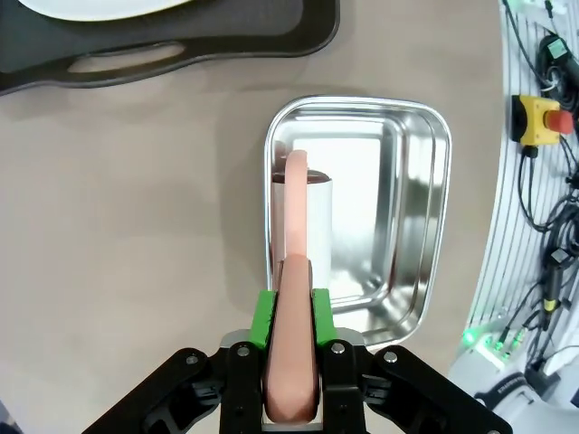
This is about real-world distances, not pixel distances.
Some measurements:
The Euclidean distance from pixel (134, 339) to pixel (421, 90) measures 33 centimetres.
In this image, the depth of pixel (479, 215) is roughly 30 centimetres.
Comparing how far pixel (30, 125) and pixel (134, 339) are from the camera, the nearer is pixel (30, 125).
From the viewpoint of this photo, pixel (44, 112) is 19 centimetres away.
Measured from the camera, pixel (421, 90) is 24 centimetres away.
From the camera's viewpoint, the farther of pixel (454, 90) and pixel (35, 232) is pixel (454, 90).
